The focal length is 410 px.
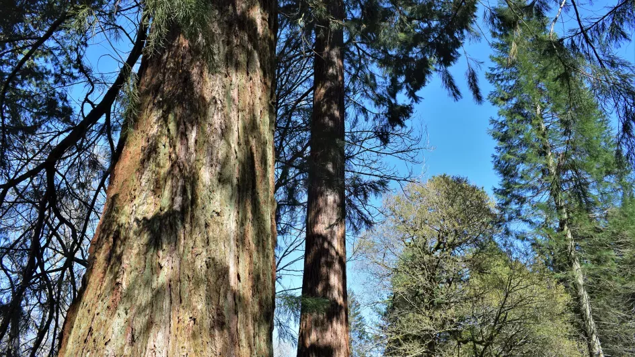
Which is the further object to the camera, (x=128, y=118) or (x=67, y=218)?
(x=67, y=218)

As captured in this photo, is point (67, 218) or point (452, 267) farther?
point (452, 267)

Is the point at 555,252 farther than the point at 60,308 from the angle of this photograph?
Yes

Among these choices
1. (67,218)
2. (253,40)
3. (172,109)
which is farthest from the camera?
(67,218)

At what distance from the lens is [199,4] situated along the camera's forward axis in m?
1.31

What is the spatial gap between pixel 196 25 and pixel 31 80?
8.80 ft

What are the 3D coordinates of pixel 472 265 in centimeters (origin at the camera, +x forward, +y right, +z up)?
(1035, 387, -218)

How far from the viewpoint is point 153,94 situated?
1336 millimetres

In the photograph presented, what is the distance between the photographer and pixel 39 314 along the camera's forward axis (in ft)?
8.36

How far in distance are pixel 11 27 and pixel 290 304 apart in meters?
2.62

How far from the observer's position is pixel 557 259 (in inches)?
484

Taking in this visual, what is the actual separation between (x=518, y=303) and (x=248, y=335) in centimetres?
861

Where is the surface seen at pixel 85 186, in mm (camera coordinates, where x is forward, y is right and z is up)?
(2932, -1638, -57)

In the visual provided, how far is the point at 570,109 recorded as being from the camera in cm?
371

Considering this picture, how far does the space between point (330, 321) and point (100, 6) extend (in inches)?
115

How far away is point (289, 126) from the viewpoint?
205 inches

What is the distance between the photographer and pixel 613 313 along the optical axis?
12695 millimetres

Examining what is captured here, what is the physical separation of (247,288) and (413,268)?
9644mm

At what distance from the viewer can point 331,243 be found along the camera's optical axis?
13.1 ft

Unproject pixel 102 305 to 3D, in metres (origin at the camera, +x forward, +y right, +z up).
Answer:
(1.03, -0.53, -0.31)

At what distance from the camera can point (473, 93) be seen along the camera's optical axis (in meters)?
5.21

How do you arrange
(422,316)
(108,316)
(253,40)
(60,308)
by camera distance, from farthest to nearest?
(422,316)
(60,308)
(253,40)
(108,316)

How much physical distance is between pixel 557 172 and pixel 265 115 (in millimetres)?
4537
